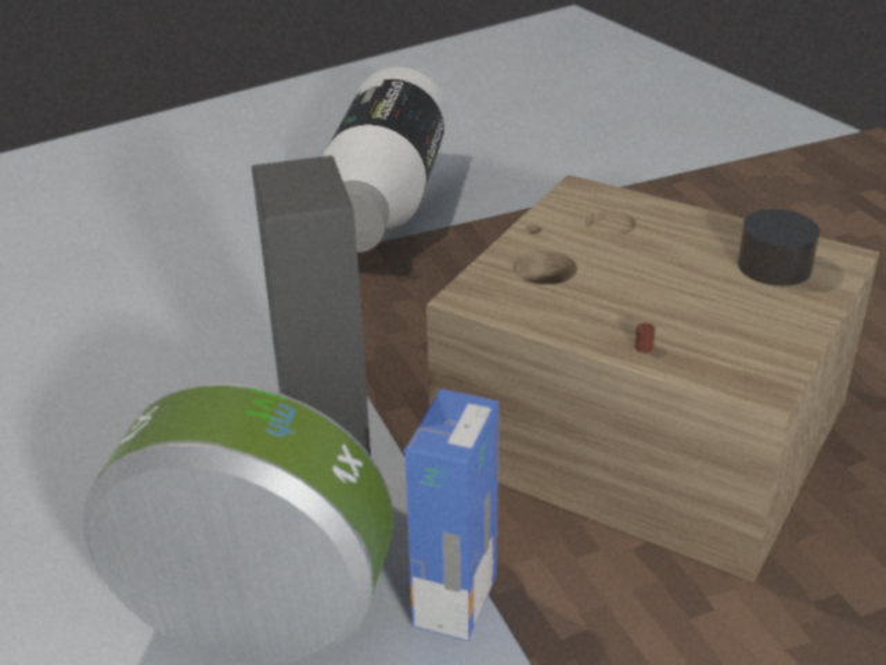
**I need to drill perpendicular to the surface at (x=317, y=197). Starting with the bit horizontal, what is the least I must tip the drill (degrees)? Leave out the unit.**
90

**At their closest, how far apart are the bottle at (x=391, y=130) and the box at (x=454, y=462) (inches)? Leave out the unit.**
7

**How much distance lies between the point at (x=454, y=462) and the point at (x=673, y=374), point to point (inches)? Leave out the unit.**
3

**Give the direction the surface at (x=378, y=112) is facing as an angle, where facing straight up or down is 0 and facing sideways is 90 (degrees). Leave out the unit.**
1

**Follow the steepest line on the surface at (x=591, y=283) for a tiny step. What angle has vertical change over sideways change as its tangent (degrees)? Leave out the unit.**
0

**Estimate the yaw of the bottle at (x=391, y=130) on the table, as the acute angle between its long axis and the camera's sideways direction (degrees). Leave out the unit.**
81

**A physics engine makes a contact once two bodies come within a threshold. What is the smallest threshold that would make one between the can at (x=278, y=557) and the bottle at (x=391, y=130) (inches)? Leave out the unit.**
7

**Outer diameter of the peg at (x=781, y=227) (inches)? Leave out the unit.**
1

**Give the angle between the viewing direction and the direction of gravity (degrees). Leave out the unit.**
55

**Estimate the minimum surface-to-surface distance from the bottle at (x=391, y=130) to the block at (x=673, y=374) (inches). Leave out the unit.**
3

